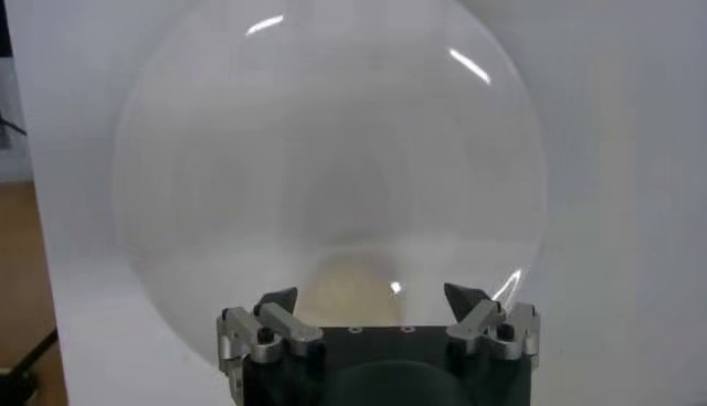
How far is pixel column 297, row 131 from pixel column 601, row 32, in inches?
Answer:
Roughly 10.9 inches.
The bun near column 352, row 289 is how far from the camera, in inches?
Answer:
Roughly 11.2 inches.
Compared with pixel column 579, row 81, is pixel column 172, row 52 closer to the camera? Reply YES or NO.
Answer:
YES.
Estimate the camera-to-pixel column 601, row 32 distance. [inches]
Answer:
Roughly 12.3 inches.
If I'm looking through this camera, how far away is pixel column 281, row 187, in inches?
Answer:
Roughly 10.7 inches.
